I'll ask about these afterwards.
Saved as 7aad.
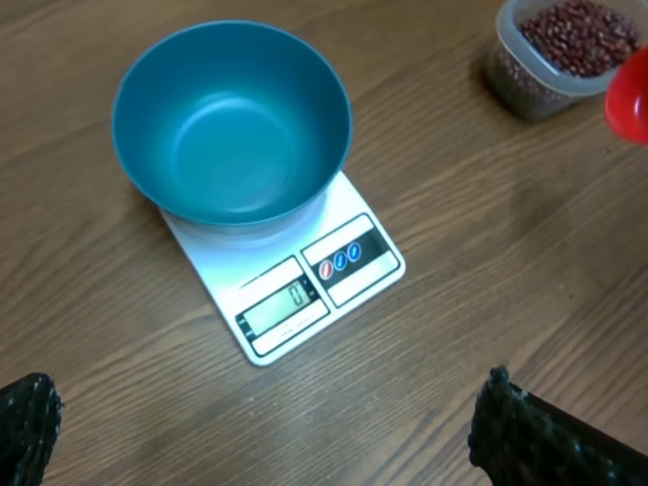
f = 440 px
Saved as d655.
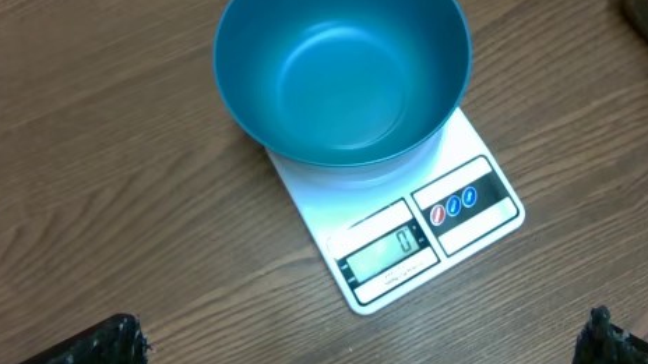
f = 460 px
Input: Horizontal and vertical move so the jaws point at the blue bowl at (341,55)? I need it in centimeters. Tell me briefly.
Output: Roughly 2.0 cm left and 0.3 cm up.
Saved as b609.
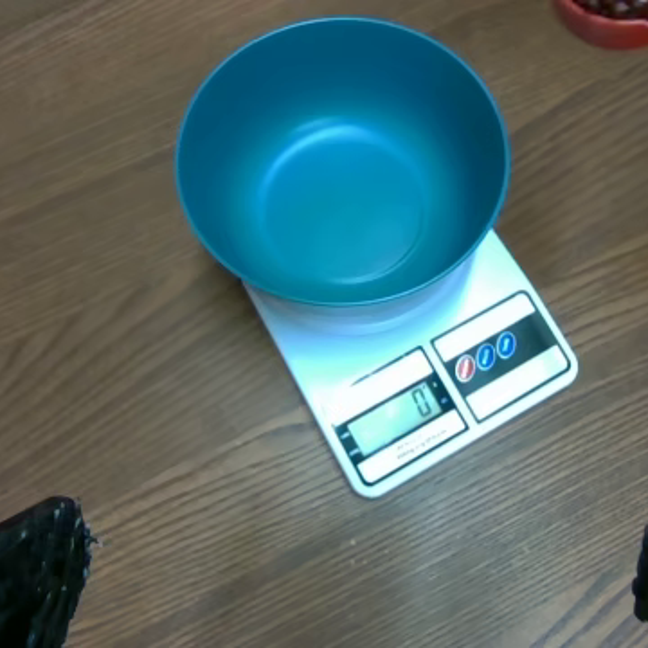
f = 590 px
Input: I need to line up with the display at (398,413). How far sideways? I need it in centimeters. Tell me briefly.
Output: Roughly 1.5 cm right for the display at (398,413).
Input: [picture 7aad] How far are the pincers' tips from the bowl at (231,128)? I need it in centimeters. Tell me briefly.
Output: Close to 30.8 cm.
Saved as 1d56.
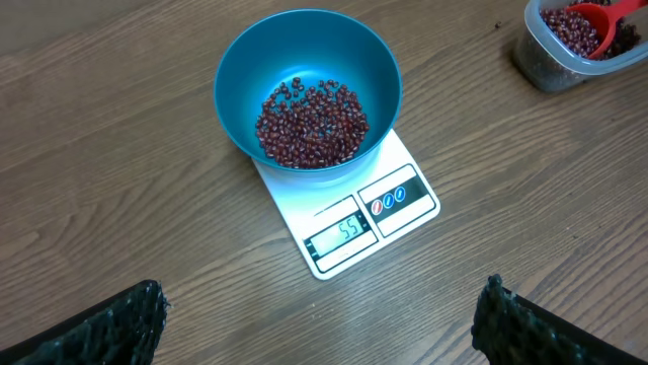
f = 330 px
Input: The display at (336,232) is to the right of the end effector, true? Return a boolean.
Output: true
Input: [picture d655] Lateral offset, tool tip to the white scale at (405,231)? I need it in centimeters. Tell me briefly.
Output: About 2.9 cm right.
